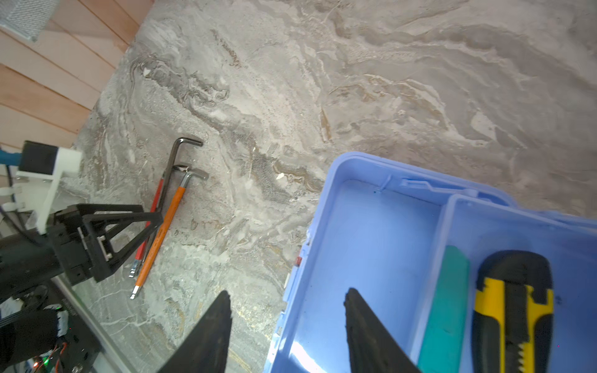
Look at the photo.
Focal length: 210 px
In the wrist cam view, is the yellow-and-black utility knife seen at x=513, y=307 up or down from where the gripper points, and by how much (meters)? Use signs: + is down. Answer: 0.042
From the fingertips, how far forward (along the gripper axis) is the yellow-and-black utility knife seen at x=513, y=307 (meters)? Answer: 0.024
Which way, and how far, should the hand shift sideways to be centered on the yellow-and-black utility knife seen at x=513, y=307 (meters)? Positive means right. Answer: 0.151
